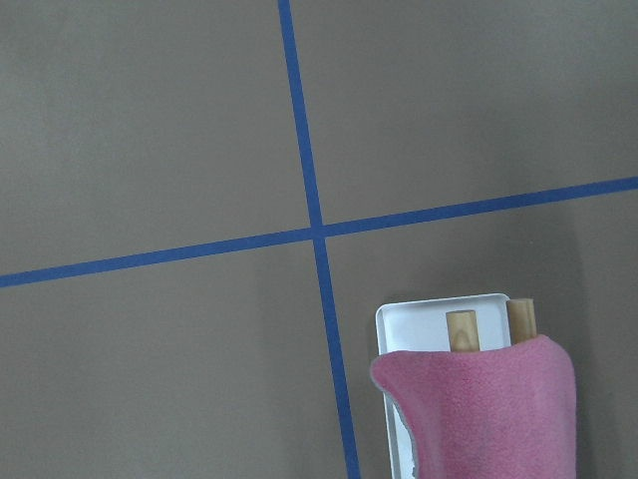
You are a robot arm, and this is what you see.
Input: Camera-to-spot at pixel (143, 461) range?
Output: Approximately 14.8in.
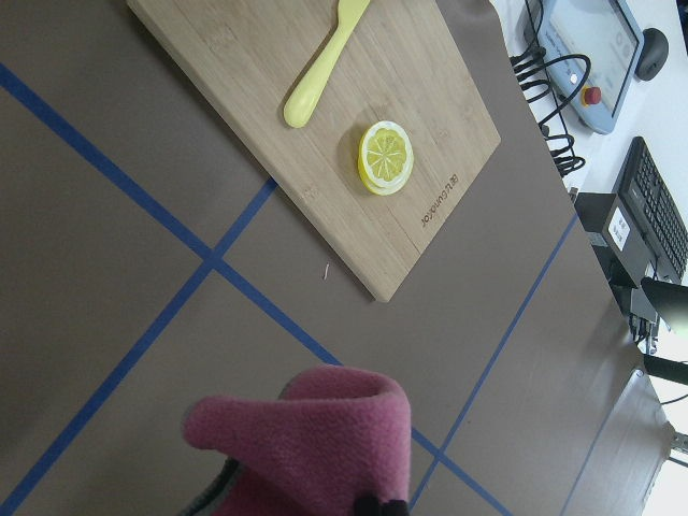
Input: Camera-to-spot at pixel (364, 62) range?
Output: Approximately 17.2in.
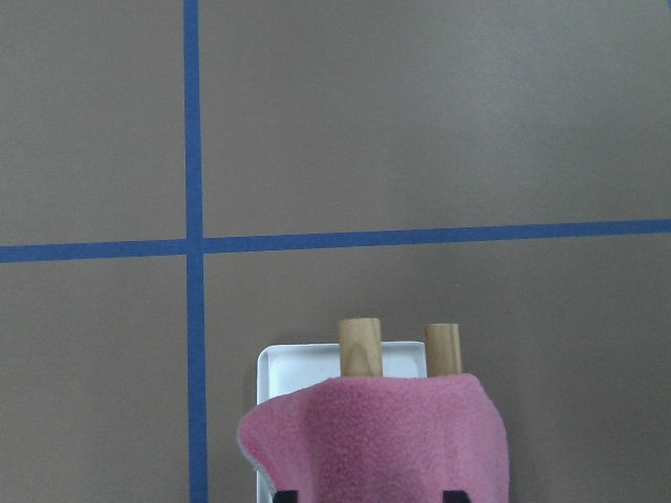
Input: Camera-to-spot at pixel (409, 177) range?
Output: Approximately 13.3in.
